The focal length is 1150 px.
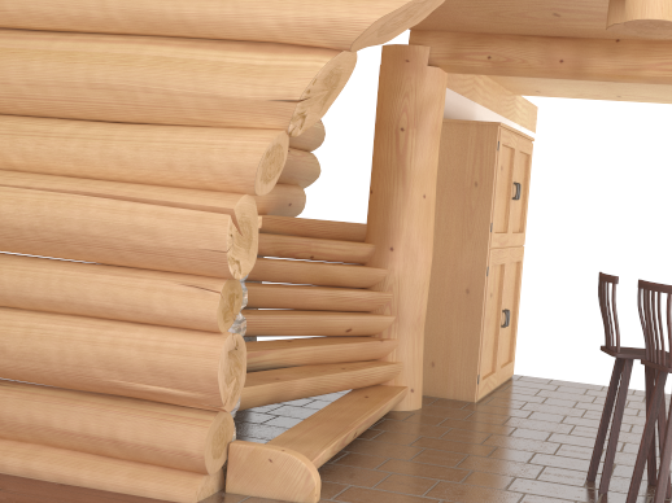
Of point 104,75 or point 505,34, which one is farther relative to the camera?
point 505,34

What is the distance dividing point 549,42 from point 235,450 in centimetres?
424

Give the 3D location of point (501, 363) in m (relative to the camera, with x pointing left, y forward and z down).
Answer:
(-1.59, 11.05, 1.08)

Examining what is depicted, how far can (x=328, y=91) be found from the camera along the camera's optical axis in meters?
6.23

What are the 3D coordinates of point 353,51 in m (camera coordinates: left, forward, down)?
(-0.09, 5.97, -1.05)

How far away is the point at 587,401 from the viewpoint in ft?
34.1

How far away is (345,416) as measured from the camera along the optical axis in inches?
304

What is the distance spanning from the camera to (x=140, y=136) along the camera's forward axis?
6.30m

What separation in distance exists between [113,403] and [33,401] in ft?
1.55

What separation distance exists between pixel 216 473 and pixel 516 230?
5641 mm

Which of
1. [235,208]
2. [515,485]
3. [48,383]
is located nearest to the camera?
[235,208]

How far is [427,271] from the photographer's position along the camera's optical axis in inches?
366

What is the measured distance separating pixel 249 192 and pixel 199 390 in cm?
107

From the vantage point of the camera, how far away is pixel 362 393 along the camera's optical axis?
342 inches

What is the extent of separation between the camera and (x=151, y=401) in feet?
20.8

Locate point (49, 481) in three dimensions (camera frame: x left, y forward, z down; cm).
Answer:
(153, 631, 123)

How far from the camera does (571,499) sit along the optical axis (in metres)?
6.75

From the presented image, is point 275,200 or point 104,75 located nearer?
point 104,75

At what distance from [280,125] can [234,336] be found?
1.15m

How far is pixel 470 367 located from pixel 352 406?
2.03 m

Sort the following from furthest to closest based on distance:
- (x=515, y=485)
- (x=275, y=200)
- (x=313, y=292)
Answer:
(x=275, y=200) > (x=313, y=292) > (x=515, y=485)

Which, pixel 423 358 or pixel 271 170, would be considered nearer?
pixel 271 170

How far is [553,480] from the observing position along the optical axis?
23.6ft
